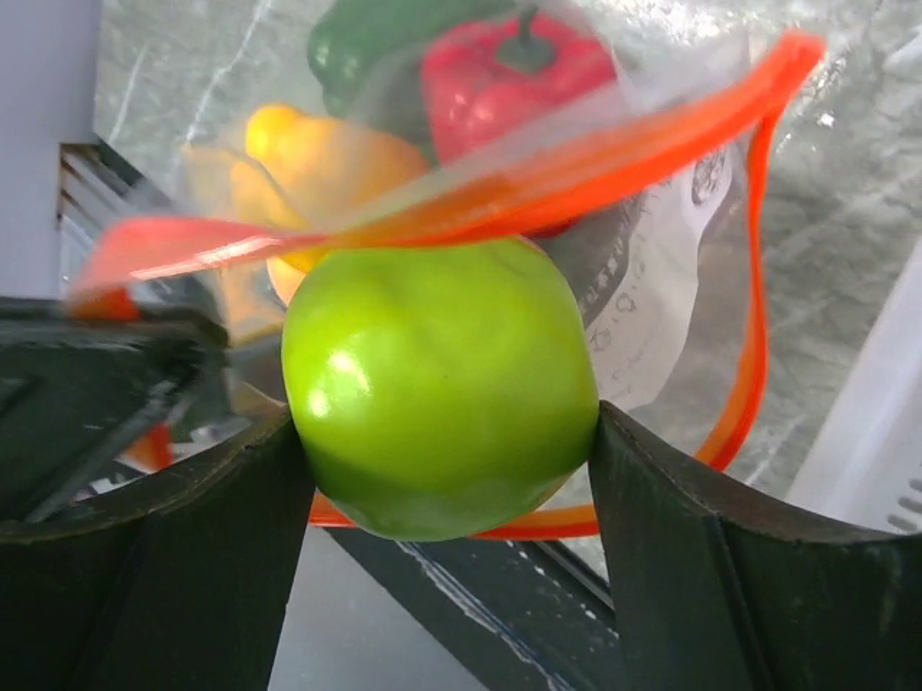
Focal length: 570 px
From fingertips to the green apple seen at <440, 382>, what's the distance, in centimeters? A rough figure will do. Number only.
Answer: 4
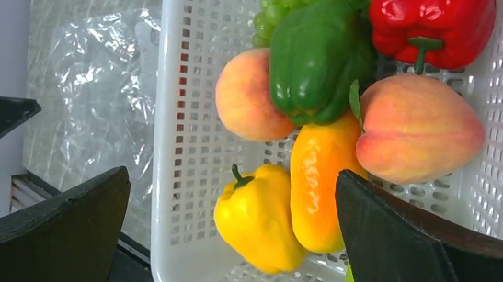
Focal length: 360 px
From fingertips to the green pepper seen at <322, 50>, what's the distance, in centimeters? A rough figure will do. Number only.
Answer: 13
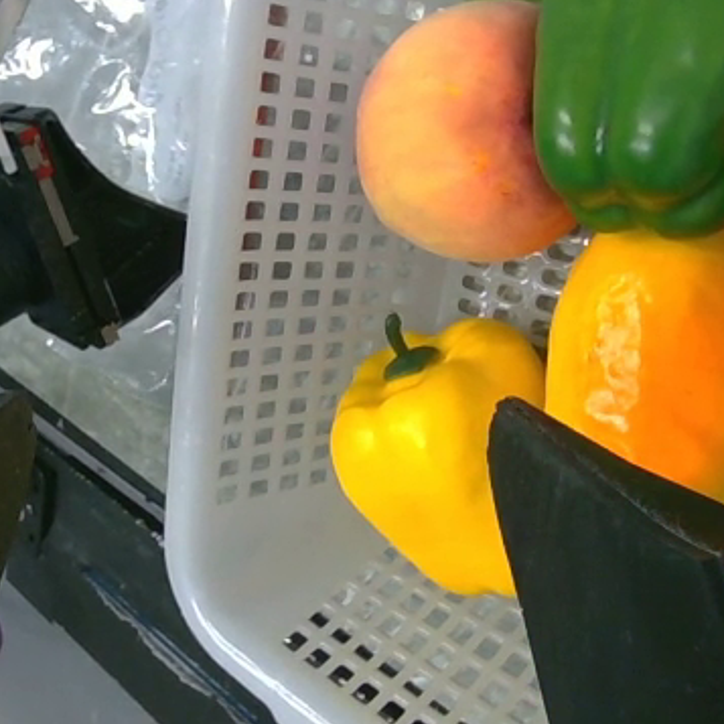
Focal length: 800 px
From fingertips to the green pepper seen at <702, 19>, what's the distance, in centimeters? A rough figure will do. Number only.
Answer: 13
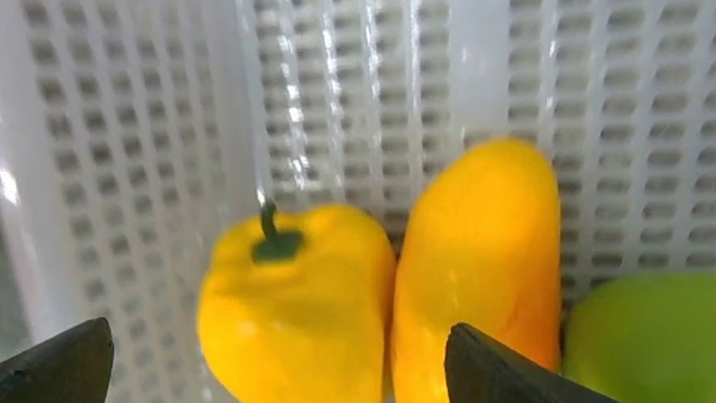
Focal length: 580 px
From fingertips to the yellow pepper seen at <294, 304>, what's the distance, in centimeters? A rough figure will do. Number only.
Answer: 4
